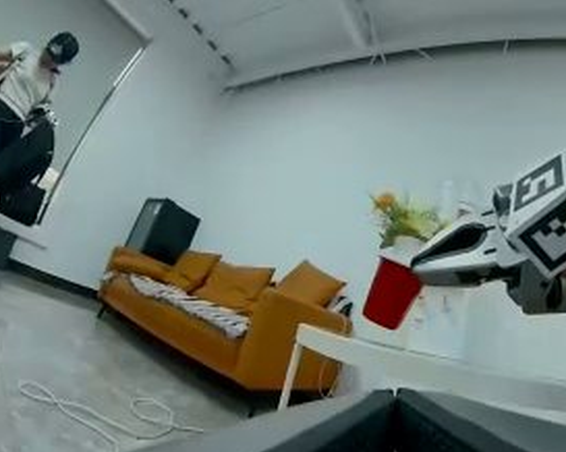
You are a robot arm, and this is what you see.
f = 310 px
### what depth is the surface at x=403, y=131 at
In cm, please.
204.2

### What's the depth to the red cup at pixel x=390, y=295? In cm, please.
33.9

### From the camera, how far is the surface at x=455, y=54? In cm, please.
207.3

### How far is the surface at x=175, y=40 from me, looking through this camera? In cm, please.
334.7

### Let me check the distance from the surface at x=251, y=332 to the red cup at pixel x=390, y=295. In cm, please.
97.5

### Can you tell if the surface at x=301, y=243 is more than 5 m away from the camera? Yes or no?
no

